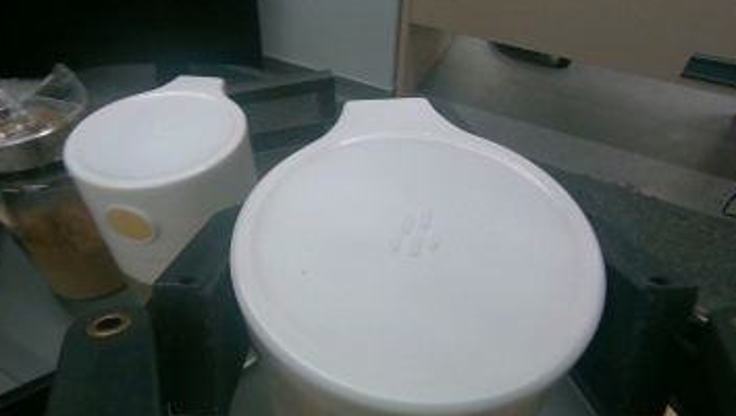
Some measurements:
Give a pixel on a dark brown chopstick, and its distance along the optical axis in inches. not in frame
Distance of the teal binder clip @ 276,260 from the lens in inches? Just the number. not visible
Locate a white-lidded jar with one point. 418,265
